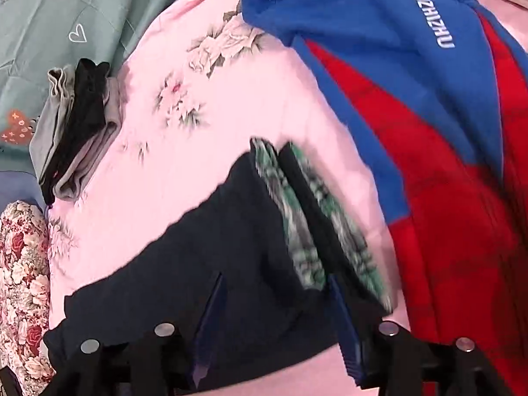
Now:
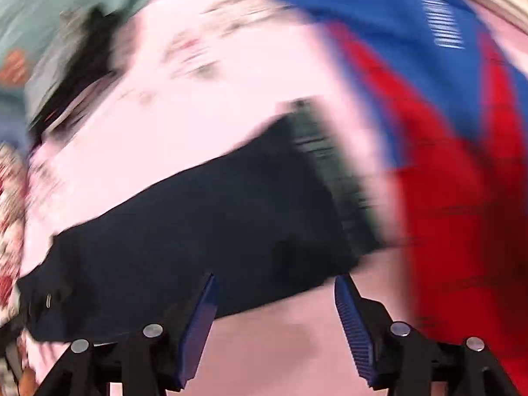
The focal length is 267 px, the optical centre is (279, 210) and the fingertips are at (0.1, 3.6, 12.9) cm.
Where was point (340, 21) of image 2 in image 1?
[314, 41]
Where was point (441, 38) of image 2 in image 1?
[438, 38]
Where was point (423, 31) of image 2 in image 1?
[417, 32]
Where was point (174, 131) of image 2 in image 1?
[168, 184]
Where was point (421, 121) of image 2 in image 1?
[424, 148]
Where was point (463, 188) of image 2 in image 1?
[481, 229]
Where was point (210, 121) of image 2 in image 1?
[199, 172]
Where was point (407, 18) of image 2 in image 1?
[393, 21]
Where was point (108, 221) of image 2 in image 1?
[119, 279]
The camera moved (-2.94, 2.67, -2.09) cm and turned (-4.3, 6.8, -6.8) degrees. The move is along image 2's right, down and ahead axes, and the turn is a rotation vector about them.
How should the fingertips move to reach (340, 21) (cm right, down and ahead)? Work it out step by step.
In image 1: (314, 41)
Lens distortion: too large to triangulate
Depth ≈ 21.2 cm
Right of the camera ≈ 6.1 cm
Down from the camera ≈ -18.8 cm
From the fingertips = (right, down, depth) - fingertips = (6.1, -18.8, 21.2) - (0.1, 3.6, 12.9) = (6.0, -22.4, 8.3) cm
Between the fingers? no
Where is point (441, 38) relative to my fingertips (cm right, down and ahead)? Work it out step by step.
In image 1: (438, 38)
Lens distortion: too large to triangulate
Depth ≈ 16.2 cm
Right of the camera ≈ 13.9 cm
Down from the camera ≈ -14.8 cm
From the fingertips = (right, down, depth) - fingertips = (13.9, -14.8, 16.2) - (0.1, 3.6, 12.9) = (13.8, -18.4, 3.3) cm
Between the fingers? no
